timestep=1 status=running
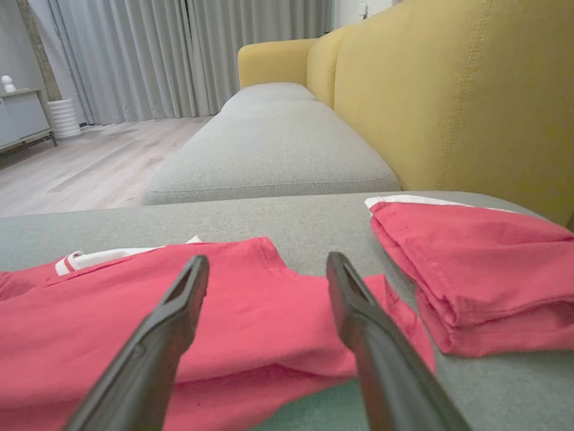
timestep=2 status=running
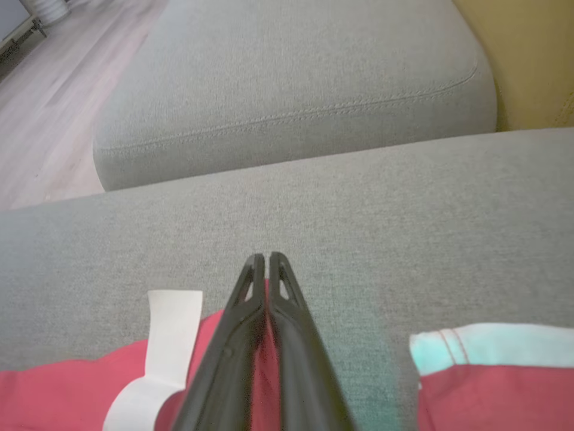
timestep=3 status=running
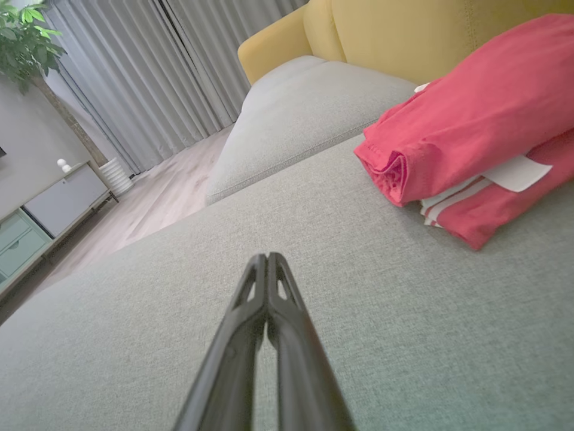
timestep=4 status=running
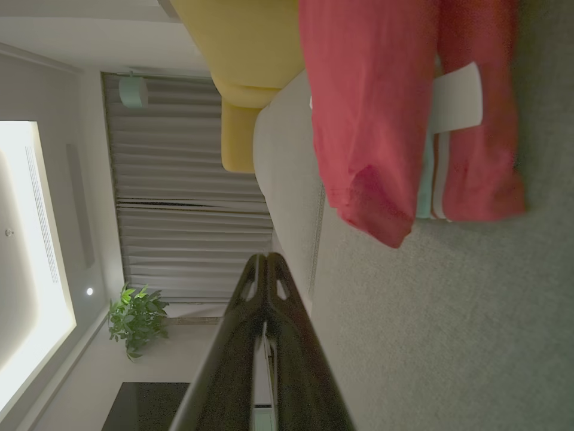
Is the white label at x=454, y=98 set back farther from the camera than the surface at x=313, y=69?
No.
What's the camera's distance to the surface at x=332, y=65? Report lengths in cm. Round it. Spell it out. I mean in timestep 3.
One hundred twenty-four centimetres.
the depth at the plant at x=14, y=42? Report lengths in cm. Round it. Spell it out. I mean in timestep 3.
Two hundred thirty-nine centimetres.
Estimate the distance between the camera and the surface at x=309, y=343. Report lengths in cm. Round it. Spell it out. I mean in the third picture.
Seven centimetres.
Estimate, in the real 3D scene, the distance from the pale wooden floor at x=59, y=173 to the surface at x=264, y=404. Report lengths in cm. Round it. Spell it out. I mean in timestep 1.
Two hundred twenty-seven centimetres.
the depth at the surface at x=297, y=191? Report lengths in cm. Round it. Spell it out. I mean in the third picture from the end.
Twenty-three centimetres.
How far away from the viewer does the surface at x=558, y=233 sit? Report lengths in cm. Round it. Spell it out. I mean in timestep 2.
Seventeen centimetres.
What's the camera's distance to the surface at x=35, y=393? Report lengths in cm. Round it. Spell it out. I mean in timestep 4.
Two hundred thirty-five centimetres.
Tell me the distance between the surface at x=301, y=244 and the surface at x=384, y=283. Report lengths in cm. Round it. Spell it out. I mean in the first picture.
Ten centimetres.
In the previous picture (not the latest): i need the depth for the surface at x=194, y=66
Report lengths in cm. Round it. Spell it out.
Three hundred thirty-eight centimetres.
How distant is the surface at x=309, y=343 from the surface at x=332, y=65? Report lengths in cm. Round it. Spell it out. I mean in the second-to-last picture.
One hundred thirty-five centimetres.
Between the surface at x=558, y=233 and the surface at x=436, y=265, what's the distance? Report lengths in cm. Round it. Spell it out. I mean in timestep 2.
Seven centimetres.
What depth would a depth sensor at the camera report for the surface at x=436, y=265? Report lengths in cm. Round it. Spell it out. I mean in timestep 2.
Seventeen centimetres.
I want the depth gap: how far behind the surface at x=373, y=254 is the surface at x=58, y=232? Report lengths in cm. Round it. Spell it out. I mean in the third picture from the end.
Seven centimetres.
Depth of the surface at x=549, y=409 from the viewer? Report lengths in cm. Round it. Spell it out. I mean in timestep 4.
Eleven centimetres.
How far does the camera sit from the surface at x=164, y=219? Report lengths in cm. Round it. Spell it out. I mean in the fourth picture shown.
Three hundred seventy-five centimetres.
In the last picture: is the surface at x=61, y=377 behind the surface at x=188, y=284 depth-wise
No.
